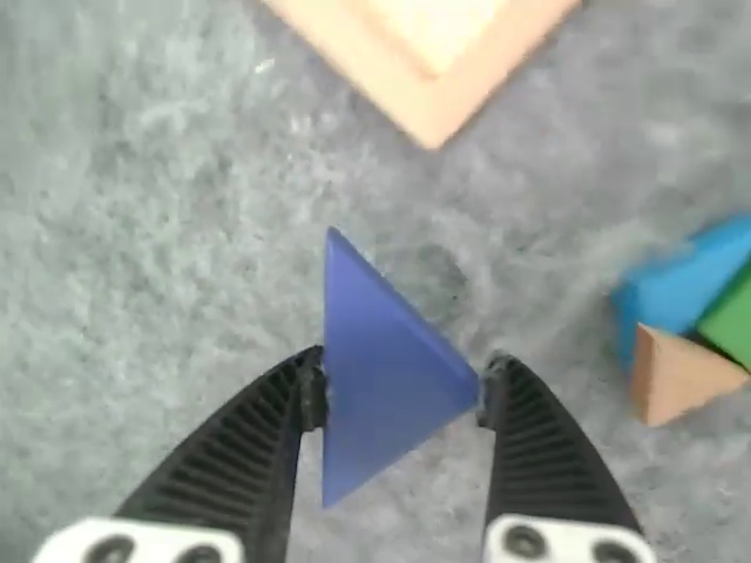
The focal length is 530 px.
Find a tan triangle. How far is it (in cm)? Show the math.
Position in the image: (675, 373)
Edges: (669, 421), (696, 344)
Span in pixels = √((696 − 669)² + (421 − 344)²) = 82 px
True span ≈ 2.2 cm
Distance = focal length × true span ÷ span in pixels = 530 × 2.2 ÷ 82 = 14.2 cm
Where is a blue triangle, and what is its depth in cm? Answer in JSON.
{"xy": [381, 365], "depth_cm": 12.5}
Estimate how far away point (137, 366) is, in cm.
14.6
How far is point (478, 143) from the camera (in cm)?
12.3
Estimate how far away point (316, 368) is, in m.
0.119
